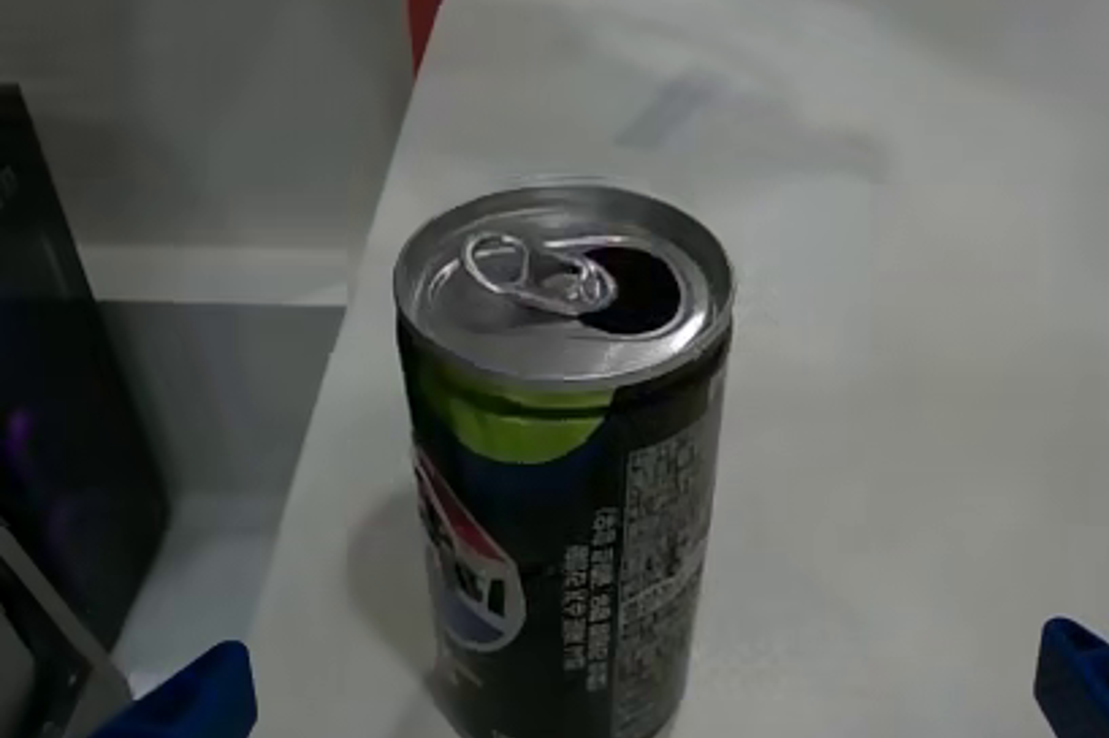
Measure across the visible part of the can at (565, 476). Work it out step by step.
Real span ≈ 4.7 cm
Edges: (416, 476), (711, 476)
Span in pixels = 711 - 416 = 295 px
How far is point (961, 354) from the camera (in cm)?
32.2
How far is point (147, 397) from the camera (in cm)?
114.9
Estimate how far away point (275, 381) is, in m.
1.153
